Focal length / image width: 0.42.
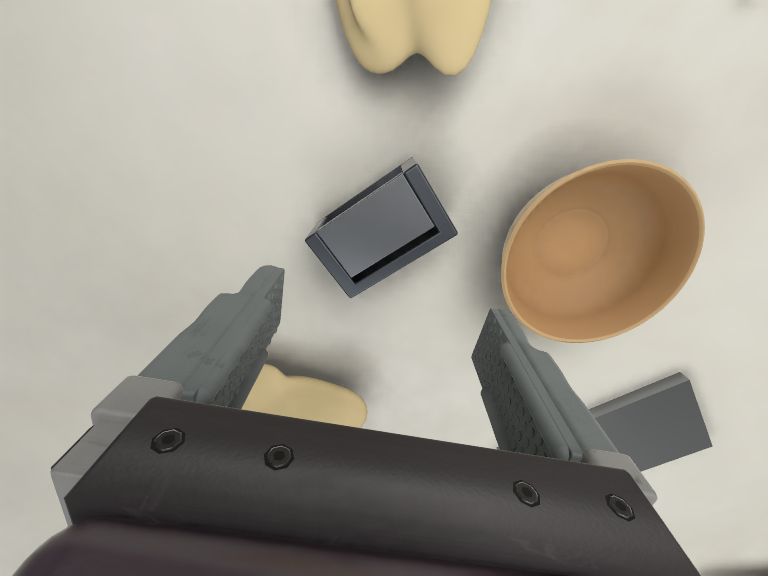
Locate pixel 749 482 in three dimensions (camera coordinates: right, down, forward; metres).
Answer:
(0.484, 0.258, 0.448)

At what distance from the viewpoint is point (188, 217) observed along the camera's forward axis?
0.303m

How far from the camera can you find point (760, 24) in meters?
0.239

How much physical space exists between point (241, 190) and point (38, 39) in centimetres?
16.8

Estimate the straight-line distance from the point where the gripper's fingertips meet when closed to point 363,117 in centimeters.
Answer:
18.6

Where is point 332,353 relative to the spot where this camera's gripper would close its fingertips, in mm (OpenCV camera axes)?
(-55, 58, 212)

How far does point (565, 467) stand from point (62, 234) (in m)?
0.420

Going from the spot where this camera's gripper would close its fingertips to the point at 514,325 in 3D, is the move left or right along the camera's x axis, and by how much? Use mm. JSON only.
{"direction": "right", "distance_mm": 53}

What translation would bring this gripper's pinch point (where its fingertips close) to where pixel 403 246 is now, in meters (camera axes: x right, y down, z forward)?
(0.016, -0.046, 0.118)

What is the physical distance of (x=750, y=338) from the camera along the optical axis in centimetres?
35.1

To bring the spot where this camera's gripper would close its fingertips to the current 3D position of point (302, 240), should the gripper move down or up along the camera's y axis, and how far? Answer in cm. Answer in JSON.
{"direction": "up", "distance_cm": 5.6}

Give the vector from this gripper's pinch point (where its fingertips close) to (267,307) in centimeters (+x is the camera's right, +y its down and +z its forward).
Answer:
(-4.0, -0.6, -3.7)

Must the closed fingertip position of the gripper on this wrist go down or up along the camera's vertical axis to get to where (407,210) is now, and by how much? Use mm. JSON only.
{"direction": "up", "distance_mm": 68}

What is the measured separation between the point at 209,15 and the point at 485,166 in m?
0.232

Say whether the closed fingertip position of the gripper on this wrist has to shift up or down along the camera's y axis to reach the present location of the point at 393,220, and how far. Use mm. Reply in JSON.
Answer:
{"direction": "up", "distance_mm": 61}

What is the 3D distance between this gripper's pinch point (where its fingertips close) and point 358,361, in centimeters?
22.8

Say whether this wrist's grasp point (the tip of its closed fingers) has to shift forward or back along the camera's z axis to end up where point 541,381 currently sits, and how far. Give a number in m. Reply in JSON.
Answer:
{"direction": "back", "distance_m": 0.045}

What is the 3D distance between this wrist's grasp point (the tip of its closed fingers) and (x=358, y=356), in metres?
0.224

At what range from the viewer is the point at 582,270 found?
31.3 cm

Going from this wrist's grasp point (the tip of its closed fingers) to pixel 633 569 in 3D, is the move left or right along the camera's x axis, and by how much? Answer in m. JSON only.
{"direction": "right", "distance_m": 0.038}
